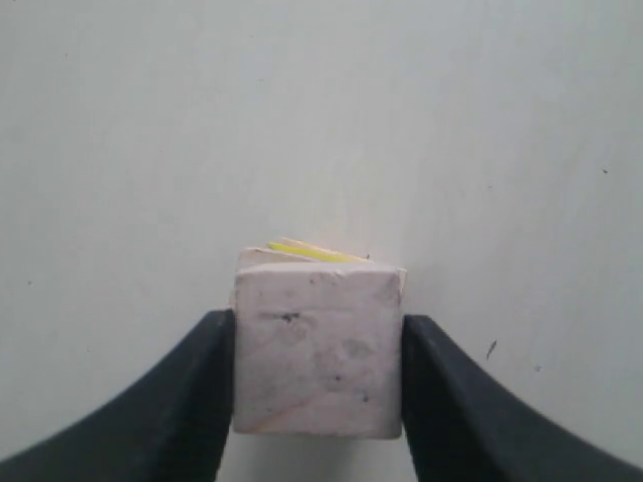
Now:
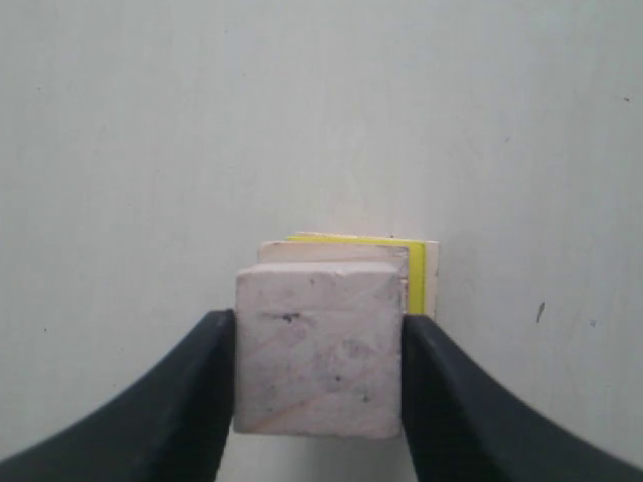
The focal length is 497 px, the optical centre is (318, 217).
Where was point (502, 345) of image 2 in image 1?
hidden
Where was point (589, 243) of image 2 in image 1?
[546, 294]
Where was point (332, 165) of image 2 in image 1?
[323, 182]
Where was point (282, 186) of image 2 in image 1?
[273, 194]
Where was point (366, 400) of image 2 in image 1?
moved
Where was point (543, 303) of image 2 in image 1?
[494, 342]
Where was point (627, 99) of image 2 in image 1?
[602, 168]
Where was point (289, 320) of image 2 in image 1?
moved
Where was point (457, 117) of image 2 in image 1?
[445, 158]
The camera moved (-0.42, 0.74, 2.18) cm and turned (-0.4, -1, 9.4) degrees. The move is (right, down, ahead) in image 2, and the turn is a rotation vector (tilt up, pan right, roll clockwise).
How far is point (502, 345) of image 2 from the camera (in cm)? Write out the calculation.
In image 1: hidden, so can't triangulate
Estimated depth ≈ 32.8 cm
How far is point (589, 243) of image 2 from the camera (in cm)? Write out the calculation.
In image 1: (546, 294)
Lens distortion: small
With the camera's turn undone = (546, 294) rotated by (0.4, 1, -9.4) degrees = (566, 252)
Disparity in x = 566 - 589 = -23 px
Pixels from centre = 566 - 318 = 248 px
Depth = (focal length * move right - pixels from centre * move ahead) / disparity = (497 * (-0.42) - 248 * 2.18) / (-23) = (-208.74 - 540.64) / (-23) = -749.38 / (-23) = 32.6 cm
